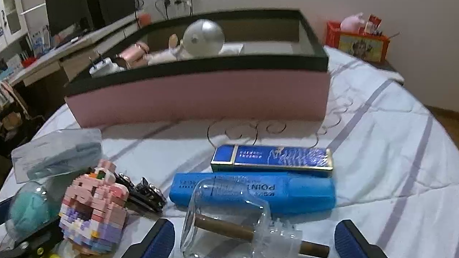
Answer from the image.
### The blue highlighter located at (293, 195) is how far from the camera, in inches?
5 inches

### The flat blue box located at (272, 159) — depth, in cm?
14 centimetres

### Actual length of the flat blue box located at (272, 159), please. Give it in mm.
78 millimetres

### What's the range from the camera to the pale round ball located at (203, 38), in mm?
188 millimetres

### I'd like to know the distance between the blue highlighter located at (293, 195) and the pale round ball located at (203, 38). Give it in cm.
17 centimetres

